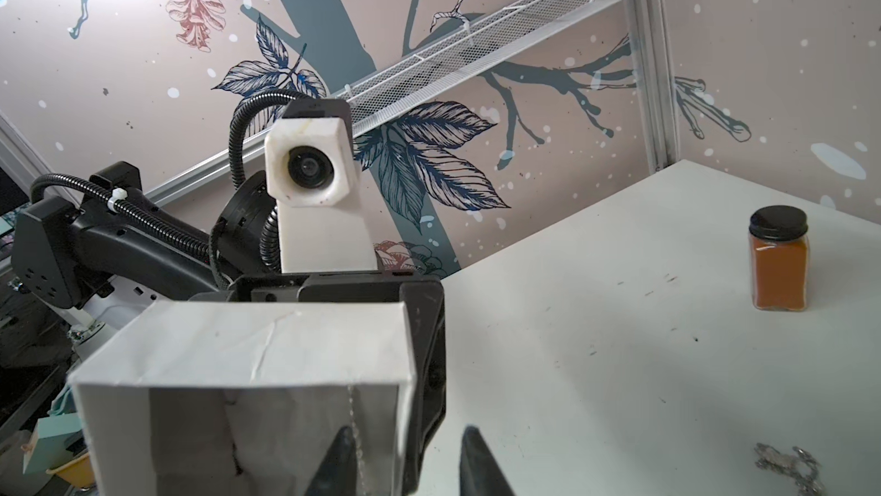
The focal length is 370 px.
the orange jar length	4 in
